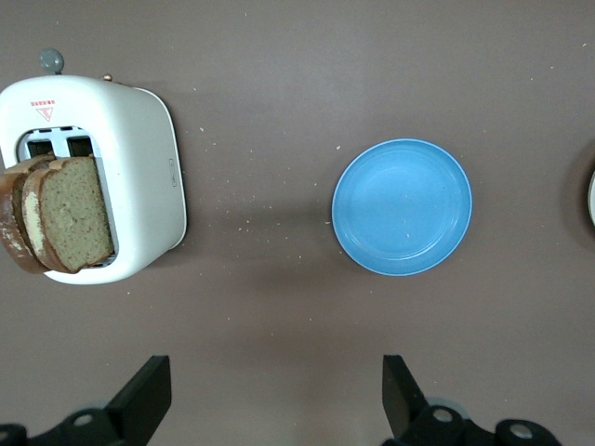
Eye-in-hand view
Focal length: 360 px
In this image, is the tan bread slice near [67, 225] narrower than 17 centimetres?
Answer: Yes
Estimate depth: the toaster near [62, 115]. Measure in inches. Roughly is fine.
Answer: Roughly 14 inches
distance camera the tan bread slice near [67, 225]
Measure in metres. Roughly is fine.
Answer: Roughly 0.34 metres
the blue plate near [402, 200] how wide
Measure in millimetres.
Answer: Roughly 199 millimetres
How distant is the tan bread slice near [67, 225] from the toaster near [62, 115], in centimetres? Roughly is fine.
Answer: Roughly 11 centimetres
